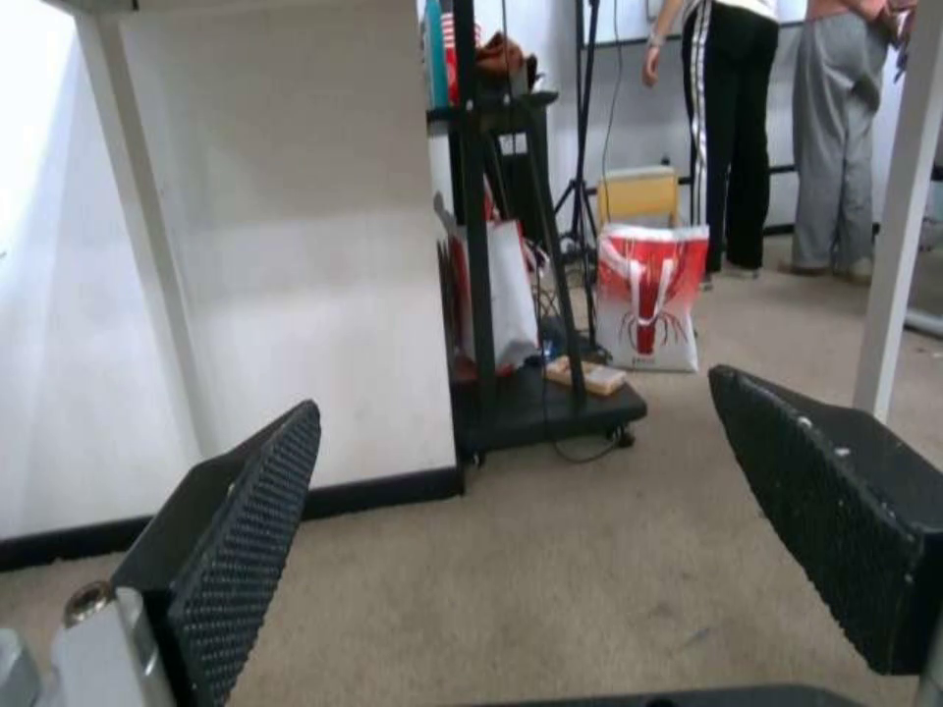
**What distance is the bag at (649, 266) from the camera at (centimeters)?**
133.1

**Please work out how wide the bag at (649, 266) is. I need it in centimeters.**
26.4

